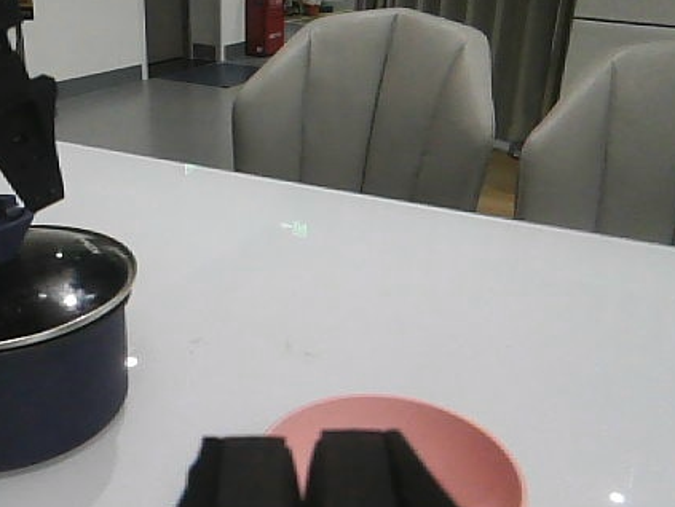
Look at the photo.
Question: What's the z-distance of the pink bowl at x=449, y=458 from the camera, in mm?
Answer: approx. 442mm

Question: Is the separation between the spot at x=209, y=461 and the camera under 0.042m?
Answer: no

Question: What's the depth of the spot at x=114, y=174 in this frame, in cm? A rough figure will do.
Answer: approx. 101cm

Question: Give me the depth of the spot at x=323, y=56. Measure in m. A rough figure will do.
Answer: approx. 1.45m

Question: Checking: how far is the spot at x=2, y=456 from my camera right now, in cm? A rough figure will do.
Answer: approx. 45cm

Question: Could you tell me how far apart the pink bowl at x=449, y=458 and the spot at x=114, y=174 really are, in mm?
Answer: approx. 703mm

